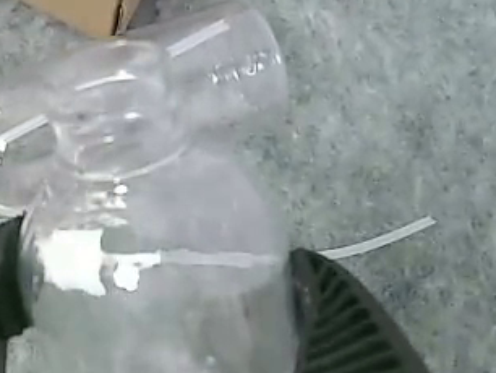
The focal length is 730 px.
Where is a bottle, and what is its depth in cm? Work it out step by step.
Pixel: (154, 244)
Opposite edges: (28, 299), (284, 276)
Size in pixels = √((284 − 28)² + (299 − 276)²) = 257 px
Actual size ≈ 4.5 cm
Distance = focal length × actual size / size in pixels = 730 × 4.5 / 257 = 12.8 cm
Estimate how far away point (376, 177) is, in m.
0.24
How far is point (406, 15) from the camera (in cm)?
26.2
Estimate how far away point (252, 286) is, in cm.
12.5
